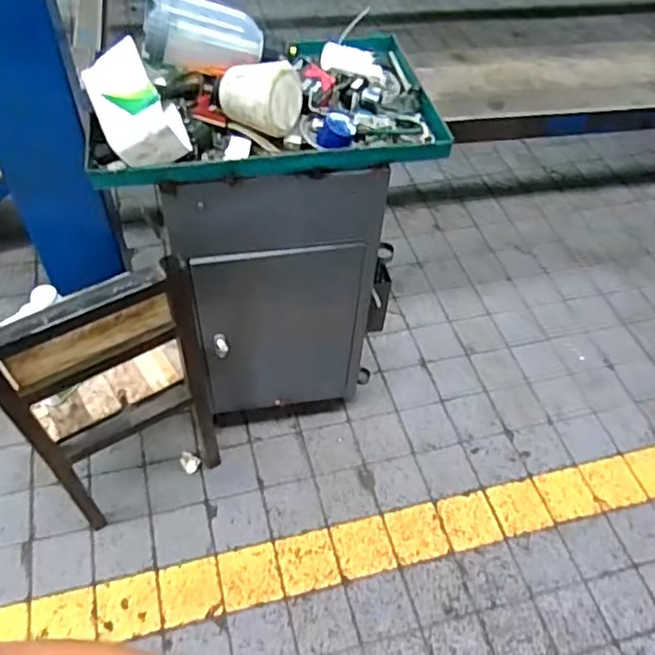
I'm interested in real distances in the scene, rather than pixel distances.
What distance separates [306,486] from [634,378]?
1.174 metres

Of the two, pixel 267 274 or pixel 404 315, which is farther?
pixel 404 315

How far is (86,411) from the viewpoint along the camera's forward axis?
1358 mm

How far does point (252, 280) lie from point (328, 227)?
217 mm

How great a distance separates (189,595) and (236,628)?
152mm

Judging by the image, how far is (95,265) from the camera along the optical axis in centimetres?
160.8

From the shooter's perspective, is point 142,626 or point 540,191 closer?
point 142,626

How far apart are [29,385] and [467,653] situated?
1.184 metres

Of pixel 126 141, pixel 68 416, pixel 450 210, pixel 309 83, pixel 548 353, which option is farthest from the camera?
pixel 450 210

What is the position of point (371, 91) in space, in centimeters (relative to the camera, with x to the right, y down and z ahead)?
(9.2, -49.5, 129.1)

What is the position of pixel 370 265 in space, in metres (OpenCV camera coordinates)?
(0.101, -0.144, 1.412)

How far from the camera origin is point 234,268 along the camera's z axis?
4.365 ft

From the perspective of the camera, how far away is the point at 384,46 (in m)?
1.473

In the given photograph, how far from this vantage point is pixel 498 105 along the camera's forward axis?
7.206ft

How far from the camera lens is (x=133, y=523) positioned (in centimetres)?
162.1

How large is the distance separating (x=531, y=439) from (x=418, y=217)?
1089mm

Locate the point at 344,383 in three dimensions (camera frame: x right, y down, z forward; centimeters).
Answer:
(4.8, 16.0, 170.5)

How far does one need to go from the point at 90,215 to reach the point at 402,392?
1.066 m

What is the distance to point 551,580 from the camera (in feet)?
5.130

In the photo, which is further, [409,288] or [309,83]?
[409,288]

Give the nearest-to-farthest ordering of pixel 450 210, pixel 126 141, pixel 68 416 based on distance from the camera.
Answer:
pixel 126 141 → pixel 68 416 → pixel 450 210

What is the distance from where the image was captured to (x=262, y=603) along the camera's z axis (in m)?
1.507

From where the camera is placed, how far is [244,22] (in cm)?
122.3
